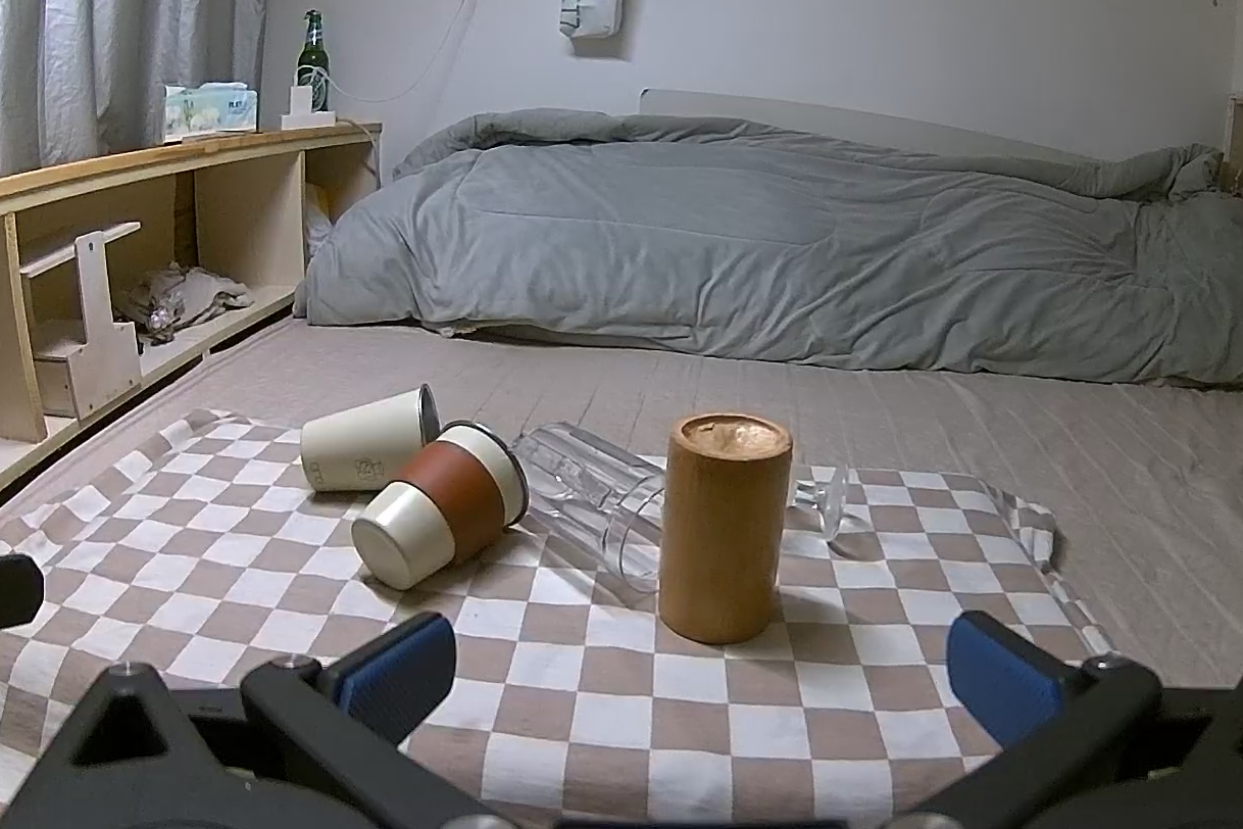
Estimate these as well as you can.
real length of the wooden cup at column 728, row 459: 13.6 centimetres
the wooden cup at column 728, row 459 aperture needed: 6.6 centimetres
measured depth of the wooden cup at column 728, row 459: 40.1 centimetres
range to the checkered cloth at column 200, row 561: 44.0 centimetres
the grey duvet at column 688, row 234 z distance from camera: 120.7 centimetres
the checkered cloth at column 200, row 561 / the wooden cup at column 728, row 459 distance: 37.5 centimetres
